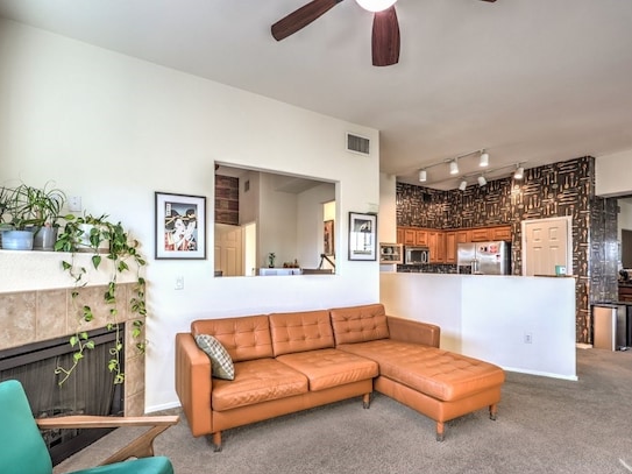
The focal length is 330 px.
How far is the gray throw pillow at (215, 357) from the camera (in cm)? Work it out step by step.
Edge pixels: (205, 333), (228, 380)
Physical size: about 38.4 cm
Size in pixels = sqrt((228 - 205)^2 + (380 - 333)^2) = 52 px
Depth = focal length * physical size / size in pixels = 330 * 38.4 / 52 = 243.7 cm
